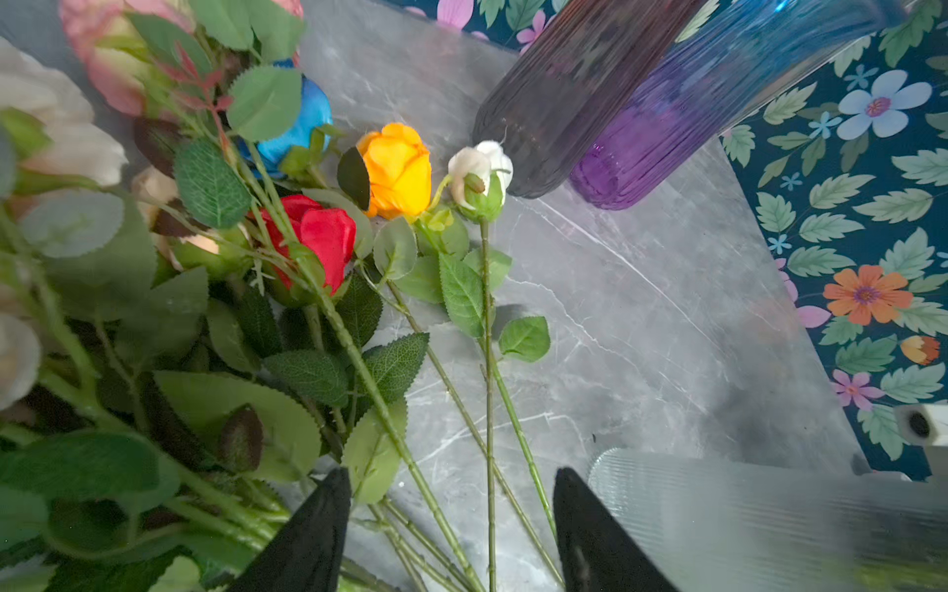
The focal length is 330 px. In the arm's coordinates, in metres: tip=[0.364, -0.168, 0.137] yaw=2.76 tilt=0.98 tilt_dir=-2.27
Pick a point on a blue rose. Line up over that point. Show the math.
Blue rose: pixel (302, 129)
Where the gripper would land: (376, 481)
Gap right in the picture: about -0.067 m
Gap up in the picture: about 0.172 m
Picture right, in the arm's axes = (cos(yaw), sin(yaw)) = (cos(2.76), sin(2.76)) = (-0.928, 0.372)
Picture up, in the arm's axes = (-sin(yaw), cos(yaw)) = (-0.372, -0.928)
Move = gap right * picture right + gap up * picture up = -0.067 * (-0.928, 0.372) + 0.172 * (-0.372, -0.928) = (-0.002, -0.185) m
Target = tip + move = (0.364, -0.168) + (-0.002, -0.185) = (0.362, -0.353) m
Distance to move = sqrt((-0.002)^2 + (-0.185)^2) = 0.185 m
Already lined up (within 0.02 m)? 0.185 >= 0.02, so no
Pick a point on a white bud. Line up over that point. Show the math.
White bud: pixel (482, 174)
Where the gripper would land: (376, 481)
Gap right in the picture: about 0.047 m
Gap up in the picture: about 0.181 m
Picture right, in the arm's axes = (cos(yaw), sin(yaw)) = (cos(2.76), sin(2.76)) = (-0.928, 0.372)
Picture up, in the arm's axes = (-sin(yaw), cos(yaw)) = (-0.372, -0.928)
Move = gap right * picture right + gap up * picture up = 0.047 * (-0.928, 0.372) + 0.181 * (-0.372, -0.928) = (-0.111, -0.150) m
Target = tip + move = (0.364, -0.168) + (-0.111, -0.150) = (0.253, -0.318) m
Distance to move = sqrt((-0.111)^2 + (-0.150)^2) = 0.187 m
Already lined up (within 0.02 m)? 0.187 >= 0.02, so no
